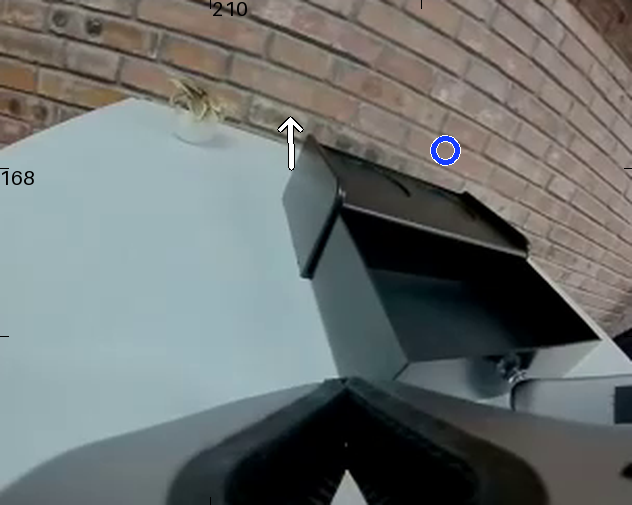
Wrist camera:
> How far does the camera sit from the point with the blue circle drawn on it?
58.6 cm
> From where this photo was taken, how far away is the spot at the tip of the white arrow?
52.6 cm
